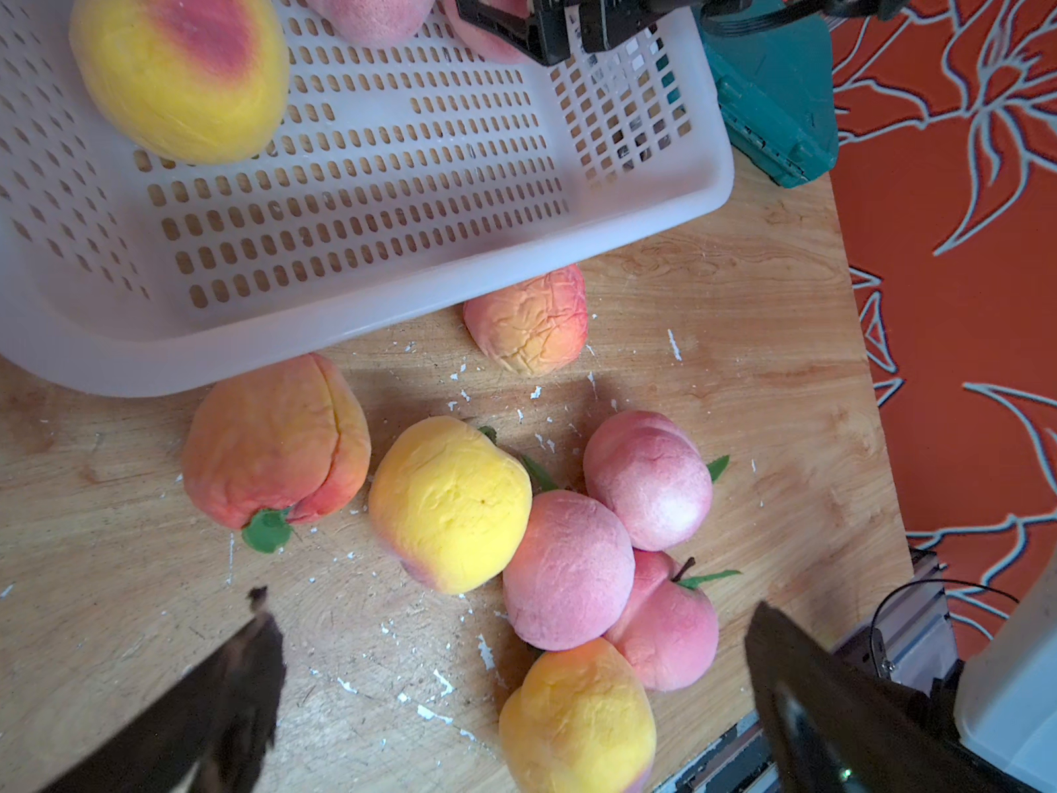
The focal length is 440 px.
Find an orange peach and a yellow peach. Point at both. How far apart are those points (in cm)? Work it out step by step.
Orange peach: at (529, 320), depth ~ 24.0 cm
Yellow peach: at (578, 722), depth ~ 21.1 cm
Gap in the image plane ~ 18.4 cm
Depth gap = 24.0 - 21.1 = 2.9 cm
Distance = sqrt(gap in the image plane**2 + depth gap**2) = sqrt(18.4**2 + 2.9**2) = 18.6 cm
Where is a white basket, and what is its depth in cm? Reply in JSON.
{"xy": [446, 174], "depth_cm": 28.9}
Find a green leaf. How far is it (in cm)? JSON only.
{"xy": [265, 535], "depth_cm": 18.6}
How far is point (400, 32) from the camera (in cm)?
24.7
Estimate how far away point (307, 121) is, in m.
0.25
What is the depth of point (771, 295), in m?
0.48
